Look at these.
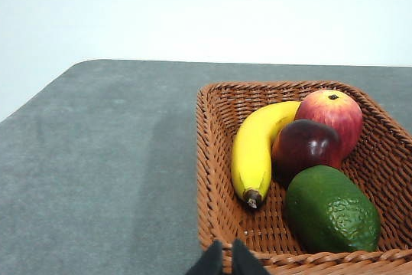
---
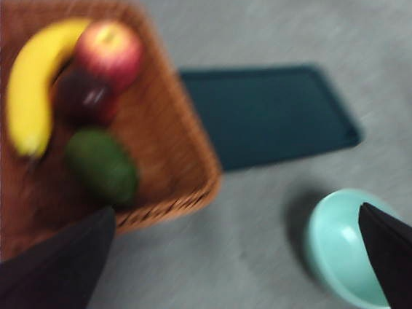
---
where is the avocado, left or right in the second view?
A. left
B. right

A

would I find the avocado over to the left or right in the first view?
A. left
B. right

B

